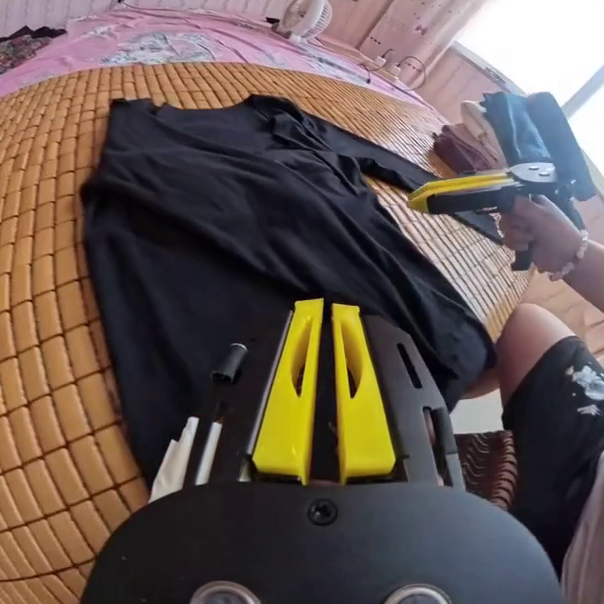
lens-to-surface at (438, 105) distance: 141.7 centimeters.
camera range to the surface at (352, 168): 38.6 centimeters.
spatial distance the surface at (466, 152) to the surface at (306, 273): 69.3 centimeters.
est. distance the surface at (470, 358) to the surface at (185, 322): 33.9 centimeters.
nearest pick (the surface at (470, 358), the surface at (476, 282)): The surface at (470, 358).
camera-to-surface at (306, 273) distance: 26.5 centimeters.
